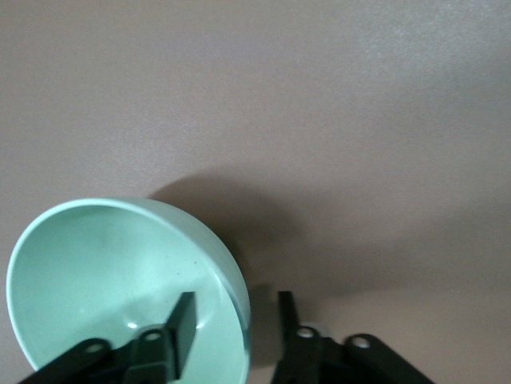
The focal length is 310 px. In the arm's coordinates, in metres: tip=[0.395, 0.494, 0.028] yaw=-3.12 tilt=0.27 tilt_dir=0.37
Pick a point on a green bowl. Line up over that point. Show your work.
Green bowl: pixel (101, 268)
Spot straight below the gripper: (251, 279)
Gap right in the picture ≈ -0.091 m
Gap up in the picture ≈ 0.009 m
Picture right, in the arm's axes = (cos(yaw), sin(yaw)) = (cos(-3.12), sin(-3.12)) = (-1.000, -0.022)
Picture up, in the arm's axes = (-sin(yaw), cos(yaw)) = (0.022, -1.000)
Move = gap right × picture right + gap up × picture up = -0.091 × (-1.000, -0.022) + 0.009 × (0.022, -1.000) = (0.091, -0.007) m
Target = tip + move = (0.395, 0.494) + (0.091, -0.007) = (0.486, 0.487) m
Length of the move = √(0.091² + (-0.007)²) = 0.091 m
Lined up before moving (within 0.02 m)? 0.091 ≥ 0.02, so no
